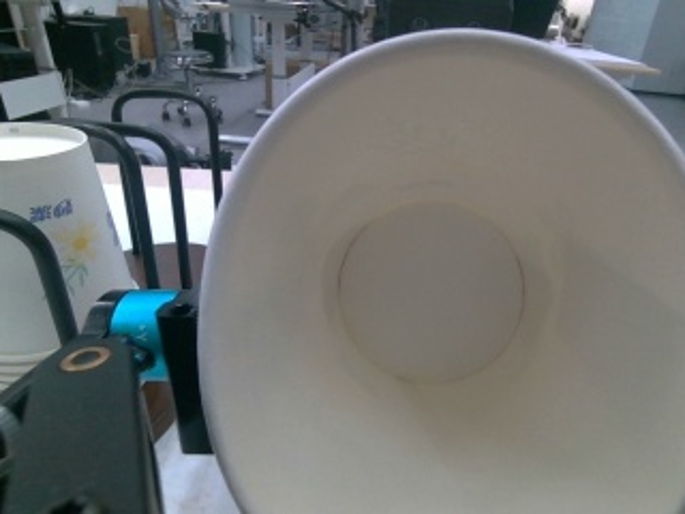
Q1. Give me the depth of point (105, 39). Round it. Write numbers in words.
A1. Three hundred twenty-two centimetres

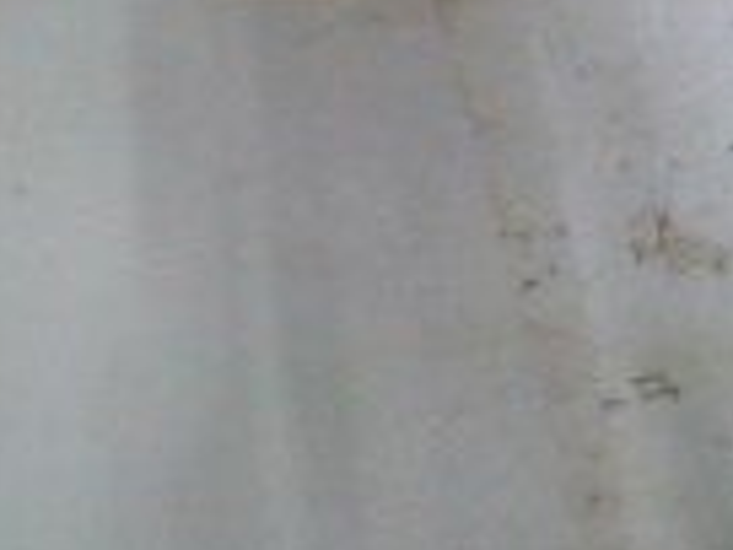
Q2. Give me the depth of point (433, 417). Round it. Write numbers in words.
A2. Twenty-two centimetres

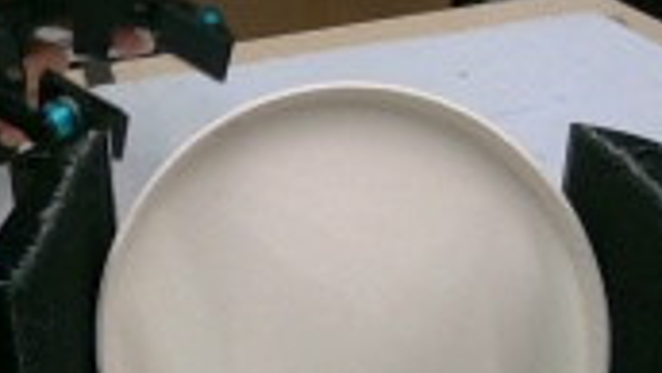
Q3. Give me the depth of point (425, 255). Round it. Write numbers in words.
A3. Nine centimetres

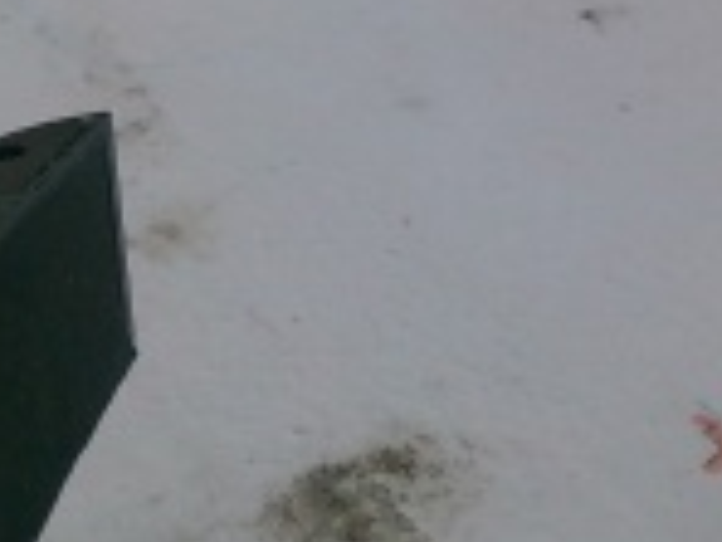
Q4. Give me the depth of point (441, 354). Round it. Write numbers in words.
A4. Seventeen centimetres

